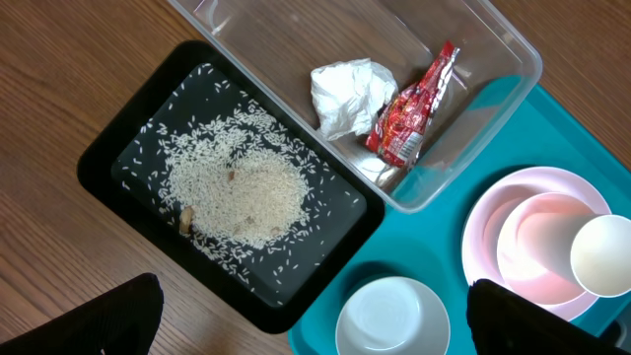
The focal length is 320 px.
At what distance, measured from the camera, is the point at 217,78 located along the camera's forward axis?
350 mm

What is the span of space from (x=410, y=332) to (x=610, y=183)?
302 millimetres

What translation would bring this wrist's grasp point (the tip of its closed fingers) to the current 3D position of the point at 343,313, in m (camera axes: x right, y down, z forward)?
(0.030, 0.116, 0.259)

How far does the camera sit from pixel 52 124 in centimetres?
34.6

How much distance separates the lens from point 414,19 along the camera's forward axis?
0.342m

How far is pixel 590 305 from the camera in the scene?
0.364 meters

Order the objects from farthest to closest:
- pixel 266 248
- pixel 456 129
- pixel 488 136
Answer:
pixel 266 248, pixel 456 129, pixel 488 136

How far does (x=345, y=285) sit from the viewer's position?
0.368 m

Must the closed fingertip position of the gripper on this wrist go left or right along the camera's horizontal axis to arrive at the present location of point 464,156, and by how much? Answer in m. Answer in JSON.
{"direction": "right", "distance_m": 0.129}

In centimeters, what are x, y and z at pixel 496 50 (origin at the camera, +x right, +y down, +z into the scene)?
(16.3, -11.6, 28.8)

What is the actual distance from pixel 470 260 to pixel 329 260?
158 millimetres

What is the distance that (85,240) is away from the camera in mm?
353

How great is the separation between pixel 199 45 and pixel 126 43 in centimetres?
8.4

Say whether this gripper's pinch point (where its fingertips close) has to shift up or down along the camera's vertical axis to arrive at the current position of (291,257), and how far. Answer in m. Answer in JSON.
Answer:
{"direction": "down", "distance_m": 0.057}

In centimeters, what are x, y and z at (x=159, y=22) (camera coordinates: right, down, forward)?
(-17.3, -17.1, 34.6)

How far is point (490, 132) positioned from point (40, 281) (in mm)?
489

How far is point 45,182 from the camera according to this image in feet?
1.143

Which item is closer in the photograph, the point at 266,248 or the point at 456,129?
the point at 456,129

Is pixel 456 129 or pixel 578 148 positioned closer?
pixel 456 129

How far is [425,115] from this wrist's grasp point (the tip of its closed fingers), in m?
0.264

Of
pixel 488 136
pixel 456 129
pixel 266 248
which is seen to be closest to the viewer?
pixel 488 136

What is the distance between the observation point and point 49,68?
13.51 inches

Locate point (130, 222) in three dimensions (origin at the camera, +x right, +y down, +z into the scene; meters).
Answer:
(-0.195, 0.046, 0.331)

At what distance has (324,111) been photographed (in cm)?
31.6

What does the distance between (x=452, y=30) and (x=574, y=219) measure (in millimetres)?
216

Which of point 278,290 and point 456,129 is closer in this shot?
point 456,129

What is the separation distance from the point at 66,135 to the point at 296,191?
25.9cm
